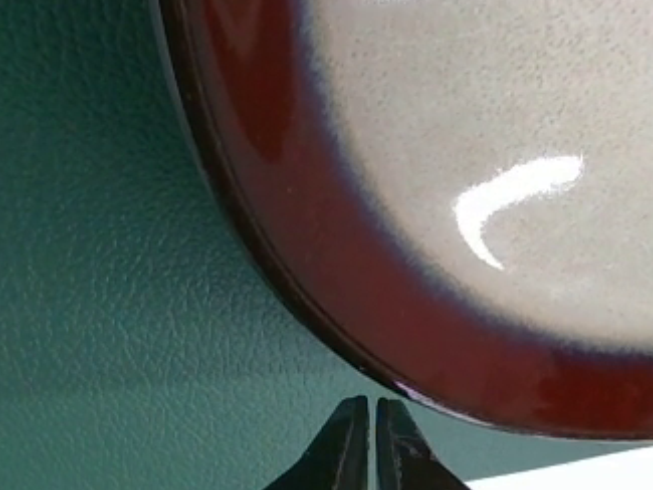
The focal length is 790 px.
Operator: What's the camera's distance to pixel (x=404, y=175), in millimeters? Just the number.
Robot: 113
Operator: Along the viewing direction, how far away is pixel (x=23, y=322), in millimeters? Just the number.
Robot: 139
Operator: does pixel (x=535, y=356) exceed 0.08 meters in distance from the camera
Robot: Yes
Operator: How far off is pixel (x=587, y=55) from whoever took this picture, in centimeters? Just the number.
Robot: 10
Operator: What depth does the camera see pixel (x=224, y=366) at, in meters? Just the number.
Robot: 0.15
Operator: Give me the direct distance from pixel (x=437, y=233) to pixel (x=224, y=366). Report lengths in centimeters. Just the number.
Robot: 6
